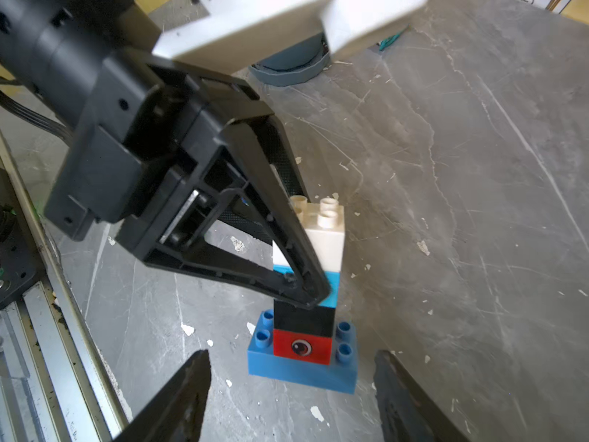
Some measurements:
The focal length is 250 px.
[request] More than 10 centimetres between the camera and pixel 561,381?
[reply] yep
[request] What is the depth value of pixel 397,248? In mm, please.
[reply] around 258 millimetres
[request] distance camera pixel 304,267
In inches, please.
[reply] around 4.4 inches
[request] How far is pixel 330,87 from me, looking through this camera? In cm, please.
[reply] around 35.4 centimetres
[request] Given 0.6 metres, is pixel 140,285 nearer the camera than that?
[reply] yep
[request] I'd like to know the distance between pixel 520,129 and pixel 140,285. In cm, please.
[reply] around 46.7 centimetres
